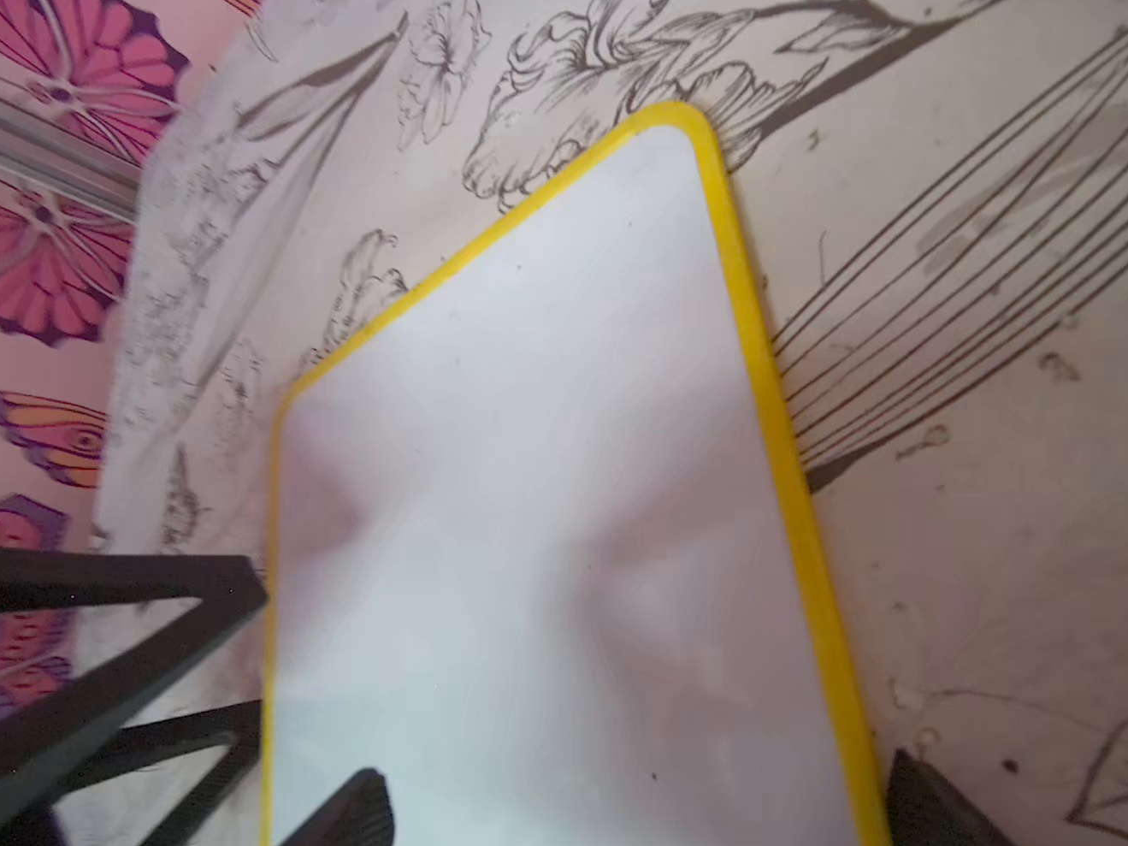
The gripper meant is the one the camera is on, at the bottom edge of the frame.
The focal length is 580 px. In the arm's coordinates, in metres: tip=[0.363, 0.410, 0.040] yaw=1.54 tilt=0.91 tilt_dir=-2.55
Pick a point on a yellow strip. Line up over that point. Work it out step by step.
Yellow strip: pixel (678, 115)
Spot straight below the gripper: (722, 771)
Error right in the picture ≈ -0.007 m
Error up in the picture ≈ 0.147 m
Picture right, in the arm's axes = (cos(yaw), sin(yaw)) = (cos(1.54), sin(1.54)) = (0.031, 1.000)
Picture up, in the arm's axes = (-sin(yaw), cos(yaw)) = (-1.000, 0.031)
Move = error right × picture right + error up × picture up = -0.007 × (0.031, 1.000) + 0.147 × (-1.000, 0.031) = (-0.147, -0.002) m
Target = tip + move = (0.363, 0.410) + (-0.147, -0.002) = (0.216, 0.408) m
Length of the move = √((-0.147)² + (-0.002)²) = 0.147 m
Already lined up (within 0.02 m)? 0.147 ≥ 0.02, so no
